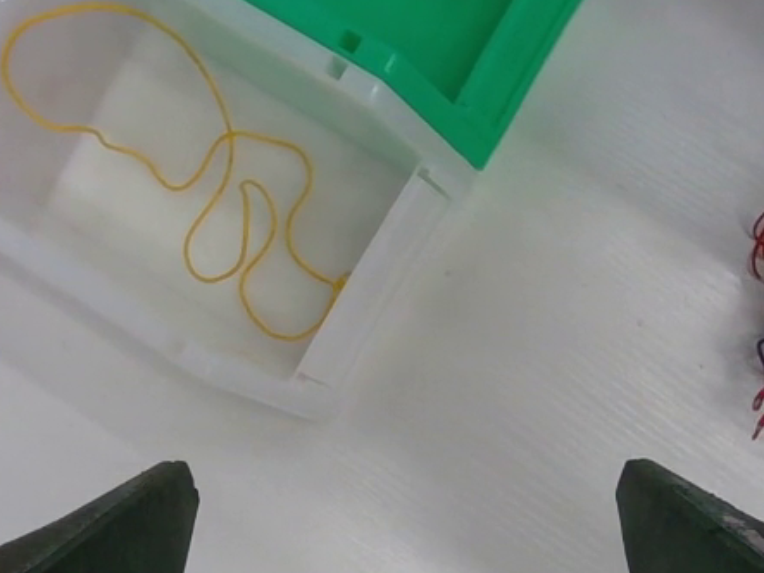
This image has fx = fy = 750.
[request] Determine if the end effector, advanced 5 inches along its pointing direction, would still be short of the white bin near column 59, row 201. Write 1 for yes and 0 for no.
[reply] 1
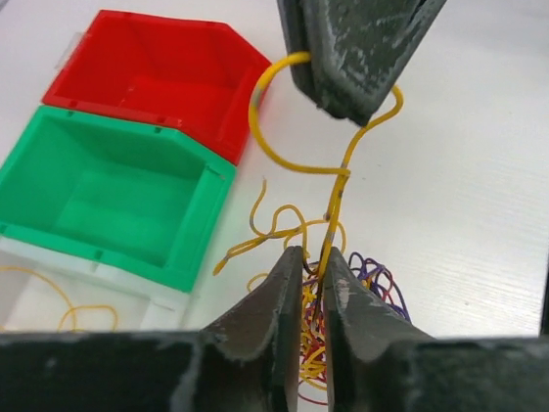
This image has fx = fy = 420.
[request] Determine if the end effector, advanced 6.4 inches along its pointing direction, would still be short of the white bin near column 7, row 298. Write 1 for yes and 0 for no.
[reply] 0
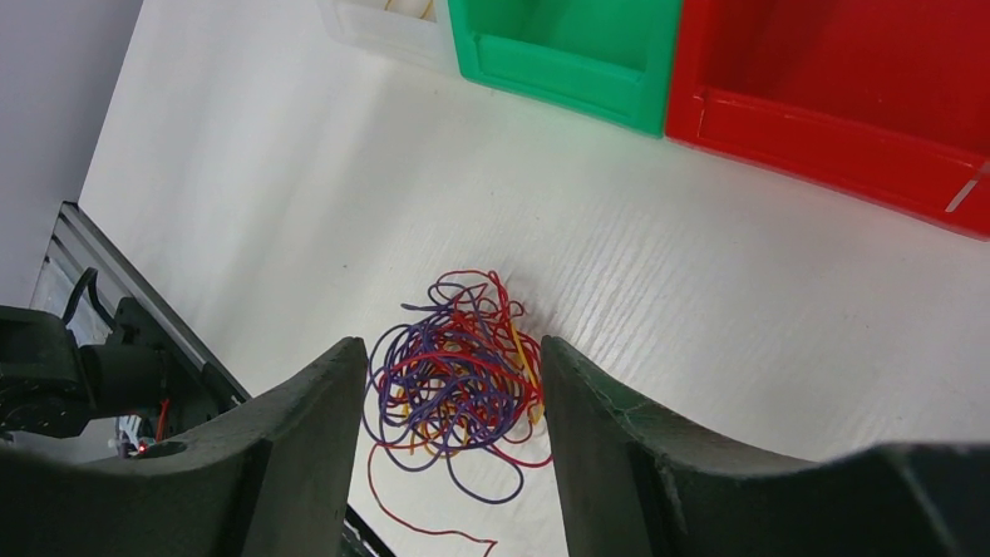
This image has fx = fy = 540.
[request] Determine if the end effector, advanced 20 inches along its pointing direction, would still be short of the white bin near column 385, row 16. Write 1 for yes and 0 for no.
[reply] 0
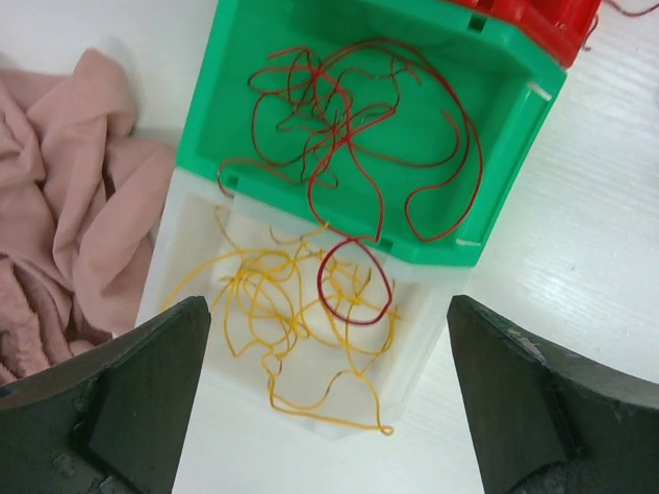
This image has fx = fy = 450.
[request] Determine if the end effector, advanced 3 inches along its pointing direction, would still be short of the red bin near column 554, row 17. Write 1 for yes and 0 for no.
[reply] 1
